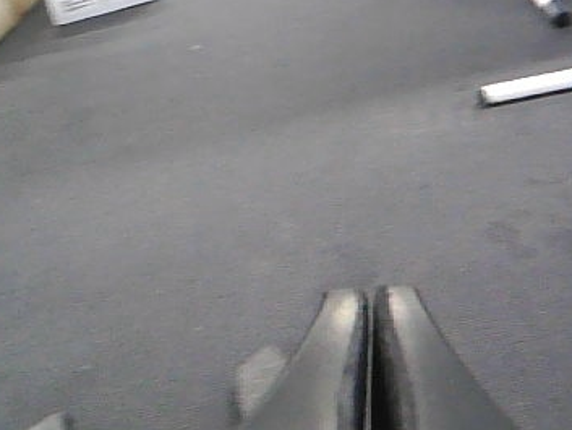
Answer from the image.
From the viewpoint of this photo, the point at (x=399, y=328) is 11 centimetres away.
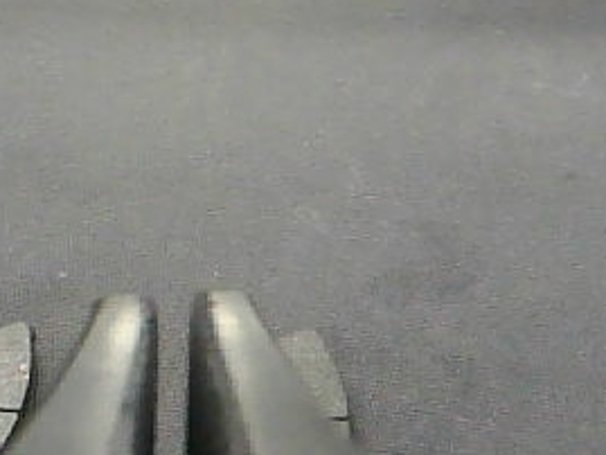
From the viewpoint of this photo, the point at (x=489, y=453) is 44 centimetres away.
